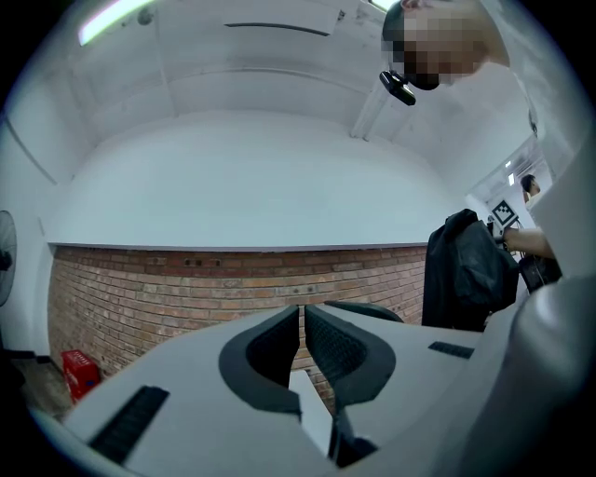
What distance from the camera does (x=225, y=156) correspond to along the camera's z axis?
0.91m

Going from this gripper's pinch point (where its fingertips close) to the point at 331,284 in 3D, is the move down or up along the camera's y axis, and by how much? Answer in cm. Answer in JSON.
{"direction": "down", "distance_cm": 23.5}

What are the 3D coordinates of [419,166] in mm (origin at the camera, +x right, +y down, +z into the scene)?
(1861, -1109, 1635)

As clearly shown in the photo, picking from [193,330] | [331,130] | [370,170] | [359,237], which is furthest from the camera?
[331,130]

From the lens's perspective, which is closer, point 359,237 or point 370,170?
point 359,237

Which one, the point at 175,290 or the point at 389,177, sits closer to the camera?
the point at 175,290

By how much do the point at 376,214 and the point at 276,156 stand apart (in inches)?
35.34

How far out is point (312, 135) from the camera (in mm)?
1233

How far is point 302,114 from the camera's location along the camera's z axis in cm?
138.1

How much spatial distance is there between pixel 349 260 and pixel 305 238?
0.36m

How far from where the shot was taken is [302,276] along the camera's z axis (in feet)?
2.68

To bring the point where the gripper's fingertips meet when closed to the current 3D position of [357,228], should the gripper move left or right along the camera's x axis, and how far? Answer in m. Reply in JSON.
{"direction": "right", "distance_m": 0.378}

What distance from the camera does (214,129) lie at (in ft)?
3.39

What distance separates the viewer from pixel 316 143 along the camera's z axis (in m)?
1.18

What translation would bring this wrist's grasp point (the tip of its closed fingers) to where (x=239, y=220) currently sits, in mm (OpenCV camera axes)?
(-340, -152, 641)

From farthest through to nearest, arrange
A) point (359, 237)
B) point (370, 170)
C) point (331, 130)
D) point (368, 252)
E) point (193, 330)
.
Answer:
point (331, 130), point (370, 170), point (368, 252), point (359, 237), point (193, 330)

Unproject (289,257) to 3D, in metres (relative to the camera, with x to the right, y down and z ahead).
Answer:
(-0.060, 0.120, 0.847)

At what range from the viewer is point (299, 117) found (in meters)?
1.35

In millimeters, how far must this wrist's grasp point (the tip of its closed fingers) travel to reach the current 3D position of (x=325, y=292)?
760

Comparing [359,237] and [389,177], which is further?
[389,177]

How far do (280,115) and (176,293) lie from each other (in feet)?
6.36

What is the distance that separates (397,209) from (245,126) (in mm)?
1623

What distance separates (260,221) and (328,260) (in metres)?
0.49

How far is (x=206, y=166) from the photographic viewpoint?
2.790 ft

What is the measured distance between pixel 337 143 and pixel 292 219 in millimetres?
1059

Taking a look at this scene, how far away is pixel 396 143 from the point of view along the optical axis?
1.73 m

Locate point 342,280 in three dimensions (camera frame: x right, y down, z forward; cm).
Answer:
(27.4, 27.4, 85.0)
